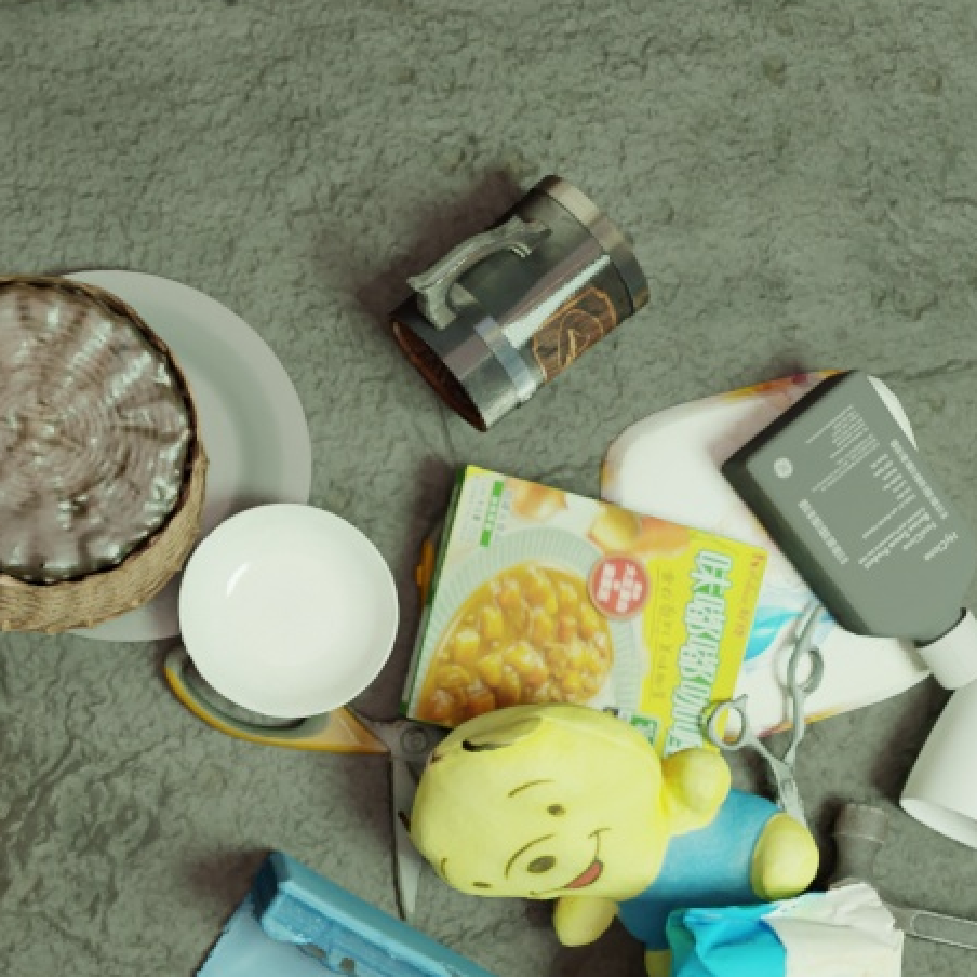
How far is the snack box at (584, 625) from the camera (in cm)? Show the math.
Opposite edges: (418, 585), (741, 670)
Real size ≈ 17.3 cm
Apparent size = √((741 − 418)² + (670 − 585)²) = 334 px
Focal length ≈ 1980 px
Distance from the camera = focal length × real size / apparent size = 1980 × 17.3 / 334 = 102.6 cm
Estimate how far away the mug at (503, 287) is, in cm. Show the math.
Opposite edges: (422, 376), (613, 223)
Real size ≈ 12.0 cm
Apparent size = √((613 − 422)² + (376 − 223)²) = 245 px
Distance from the camera = focal length × real size / apparent size = 1980 × 12.0 / 245 = 97.0 cm
